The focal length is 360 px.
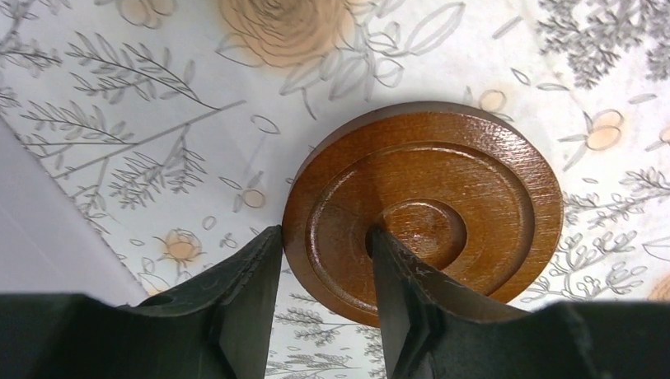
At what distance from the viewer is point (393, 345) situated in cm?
9.4

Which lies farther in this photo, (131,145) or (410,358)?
(131,145)

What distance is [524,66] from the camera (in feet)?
0.379

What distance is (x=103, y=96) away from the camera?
129 millimetres

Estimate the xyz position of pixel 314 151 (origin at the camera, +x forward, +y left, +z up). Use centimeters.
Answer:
(13.4, 0.8, 1.4)

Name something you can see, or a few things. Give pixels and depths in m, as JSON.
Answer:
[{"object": "coaster", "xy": [480, 184], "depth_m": 0.131}]

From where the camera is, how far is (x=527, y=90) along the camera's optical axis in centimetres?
11.9

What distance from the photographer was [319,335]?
19.3 cm

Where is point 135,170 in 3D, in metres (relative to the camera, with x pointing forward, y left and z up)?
(0.145, 0.082, 0.008)

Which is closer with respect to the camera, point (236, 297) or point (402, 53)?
point (236, 297)

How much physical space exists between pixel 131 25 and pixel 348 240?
0.109 metres

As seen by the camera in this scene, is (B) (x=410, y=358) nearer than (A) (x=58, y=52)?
Yes

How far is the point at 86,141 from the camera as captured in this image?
0.457 feet

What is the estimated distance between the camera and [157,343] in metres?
0.045

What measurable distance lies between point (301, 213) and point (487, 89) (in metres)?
0.082

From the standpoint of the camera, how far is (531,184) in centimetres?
13.0

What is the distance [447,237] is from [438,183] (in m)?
0.027

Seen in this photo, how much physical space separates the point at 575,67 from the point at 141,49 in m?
0.144
